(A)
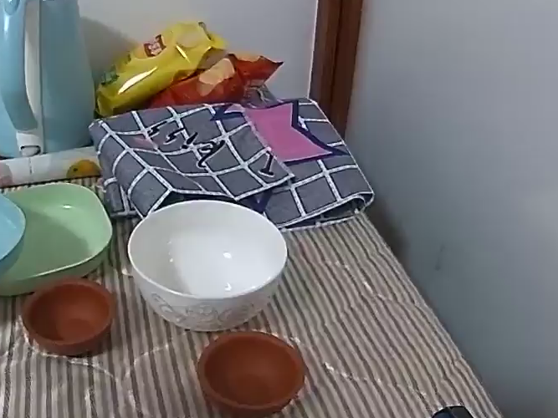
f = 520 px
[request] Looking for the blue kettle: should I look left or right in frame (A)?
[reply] left
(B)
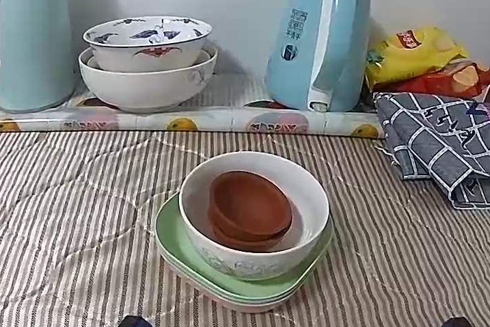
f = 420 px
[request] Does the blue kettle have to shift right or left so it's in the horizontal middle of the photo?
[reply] left
